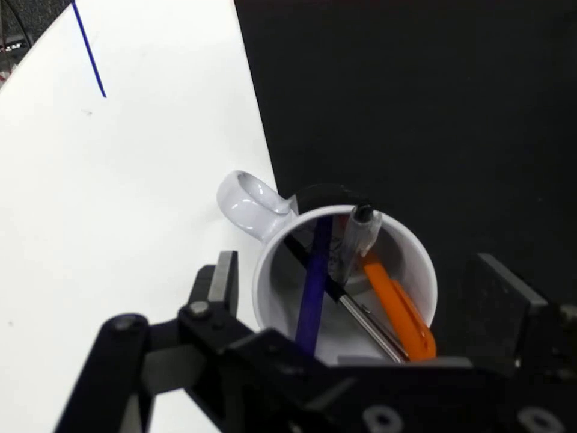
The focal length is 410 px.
Input: What's the camera's distance to pixel <332, 393>? Roughly is fine.
Output: 8 cm
Input: Tell me the distance from the camera to the orange pen seen at <397, 307>. Roughly is fine.
Output: 20 cm
Input: the depth at the purple pen seen at <315, 283>? Roughly is fine.
Output: 22 cm
Input: Where along the depth axis is pixel <187, 166>, counting from the camera? Roughly is fine.
Output: 29 cm
Input: What's the depth of pixel <253, 355> in this frame? Roughly is fine.
Output: 9 cm
Input: Give an estimate of the distance between the orange pen seen at <397, 307> and the purple pen seen at <315, 283>. Roughly is fine.
Output: 4 cm
Input: Calculate the distance from pixel <332, 393> to pixel <453, 153>. Roughly is fine.
Output: 24 cm
Input: In this picture, how far from the camera is pixel <457, 163>? Roughly is fine.
Output: 29 cm
